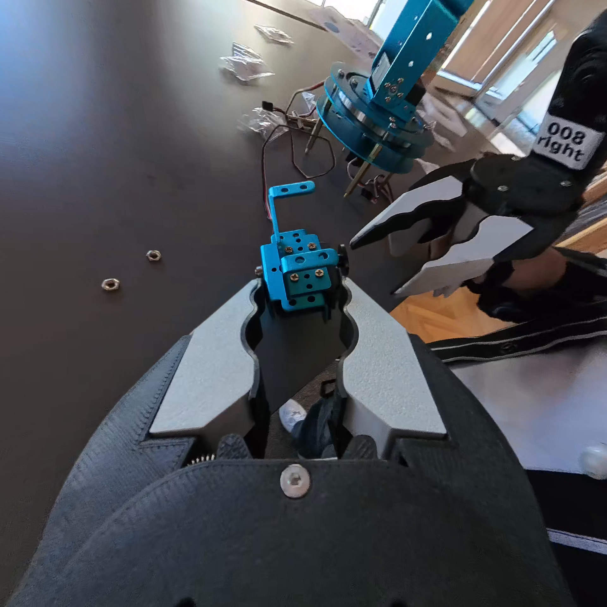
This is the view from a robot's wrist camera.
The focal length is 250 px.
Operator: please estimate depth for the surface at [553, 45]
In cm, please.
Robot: 483 cm
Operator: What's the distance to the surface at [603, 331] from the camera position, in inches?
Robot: 7 in
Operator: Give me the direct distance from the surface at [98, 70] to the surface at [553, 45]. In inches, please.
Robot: 324 in
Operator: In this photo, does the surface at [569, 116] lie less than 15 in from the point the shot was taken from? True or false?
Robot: true
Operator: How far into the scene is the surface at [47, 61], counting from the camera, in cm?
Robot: 19 cm
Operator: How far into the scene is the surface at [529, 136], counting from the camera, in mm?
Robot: 4827 mm
